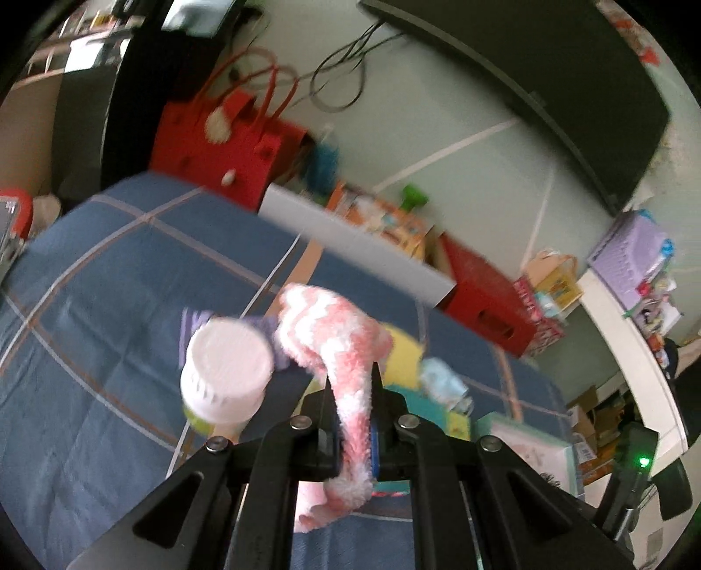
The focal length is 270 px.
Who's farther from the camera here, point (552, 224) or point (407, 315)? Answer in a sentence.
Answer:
Of the two, point (552, 224) and point (407, 315), the farther is point (552, 224).
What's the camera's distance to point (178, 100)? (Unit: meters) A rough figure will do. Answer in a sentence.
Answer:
From the lens, point (178, 100) is about 0.34 meters away.
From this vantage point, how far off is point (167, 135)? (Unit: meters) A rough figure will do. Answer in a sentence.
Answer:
The range from the camera to point (167, 135) is 0.37 meters.
